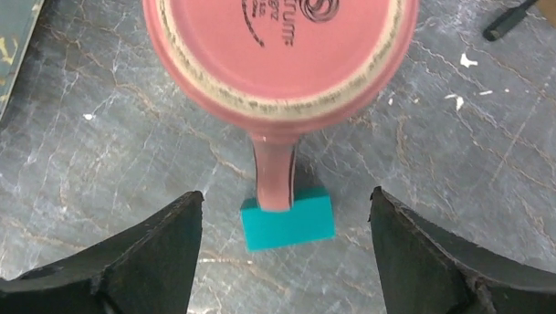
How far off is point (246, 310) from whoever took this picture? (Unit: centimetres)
Maybe 24.9 cm.
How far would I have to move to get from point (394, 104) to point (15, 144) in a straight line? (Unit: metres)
Estimated: 0.227 m.
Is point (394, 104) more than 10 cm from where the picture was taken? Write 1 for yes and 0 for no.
1
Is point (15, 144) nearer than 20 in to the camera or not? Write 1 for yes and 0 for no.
1
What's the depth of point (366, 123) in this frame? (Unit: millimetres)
Approximately 236 mm.
